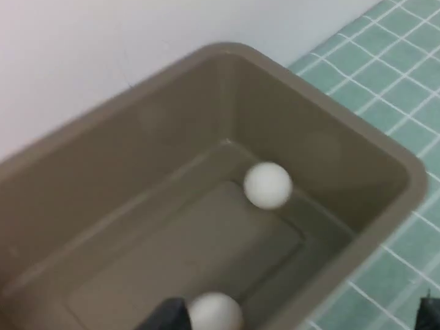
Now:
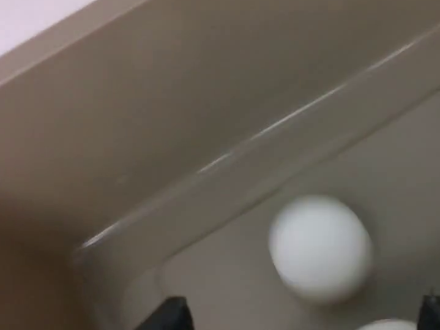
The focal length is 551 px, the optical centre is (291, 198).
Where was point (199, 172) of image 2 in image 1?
[83, 238]
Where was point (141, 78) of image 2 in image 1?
[58, 184]
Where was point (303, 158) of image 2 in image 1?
[148, 224]
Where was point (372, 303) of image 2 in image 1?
[199, 295]
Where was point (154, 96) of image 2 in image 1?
[63, 194]
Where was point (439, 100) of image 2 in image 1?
[221, 186]
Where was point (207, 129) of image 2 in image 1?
[90, 211]
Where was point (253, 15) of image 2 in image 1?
[119, 147]
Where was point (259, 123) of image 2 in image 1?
[119, 206]
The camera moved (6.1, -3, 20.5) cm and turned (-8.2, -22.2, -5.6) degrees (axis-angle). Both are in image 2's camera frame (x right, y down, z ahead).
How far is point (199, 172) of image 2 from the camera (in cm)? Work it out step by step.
Same point in image 1: (83, 238)
Lens distortion: small
Without the rotation = (83, 238) rotated by (8.2, 22.2, 5.6) degrees = (307, 149)
Disparity in x = 307 − 199 = 108 px
Pixels from centre = 307 − 291 = 16 px
Depth = (focal length × move right − pixels from centre × move ahead) ÷ disparity = (551 × 6.1 − 16 × 20.5) ÷ 108 = (3361.1 − 328) ÷ 108 = 3033.1 ÷ 108 = 28.1 cm
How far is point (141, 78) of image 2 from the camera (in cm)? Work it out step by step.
Same point in image 1: (58, 184)
Lens distortion: small
Without the rotation = (58, 184) rotated by (8.2, 22.2, 5.6) degrees = (288, 96)
Disparity in x = 288 − 141 = 147 px
Pixels from centre = 288 − 291 = -3 px
Depth = (focal length × move right − pixels from centre × move ahead) ÷ disparity = (551 × 6.1 − (-3) × 20.5) ÷ 147 = (3361.1 − (-61.5)) ÷ 147 = 3422.6 ÷ 147 = 23.3 cm
